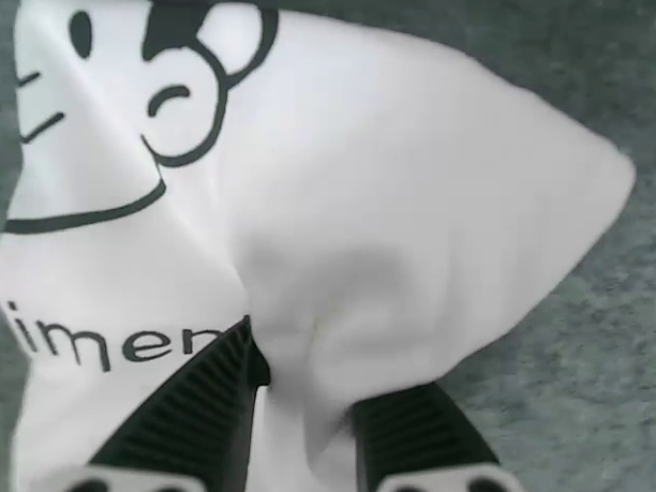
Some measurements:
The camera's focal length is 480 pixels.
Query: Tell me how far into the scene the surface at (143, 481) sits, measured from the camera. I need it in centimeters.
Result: 7
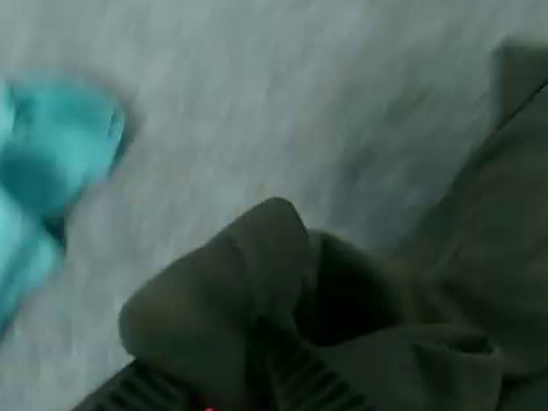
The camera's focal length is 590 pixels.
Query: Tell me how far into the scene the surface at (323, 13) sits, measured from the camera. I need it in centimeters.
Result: 32
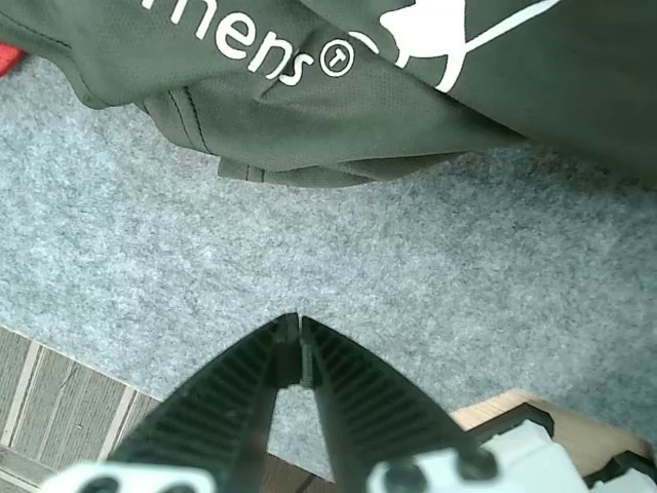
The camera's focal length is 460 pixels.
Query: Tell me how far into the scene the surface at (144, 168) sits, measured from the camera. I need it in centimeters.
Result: 20
